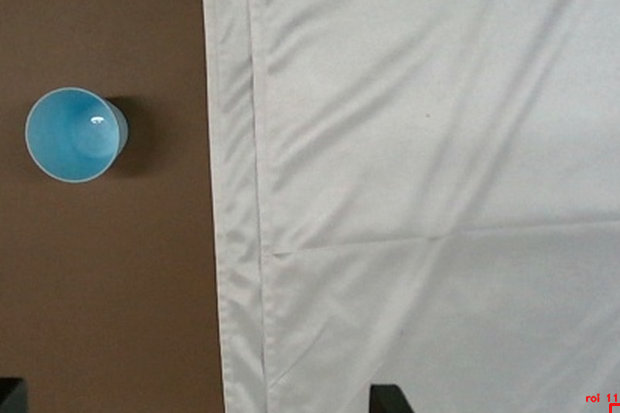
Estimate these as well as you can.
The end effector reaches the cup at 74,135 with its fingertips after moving 142 millimetres left, 79 millimetres up and 390 millimetres forward.
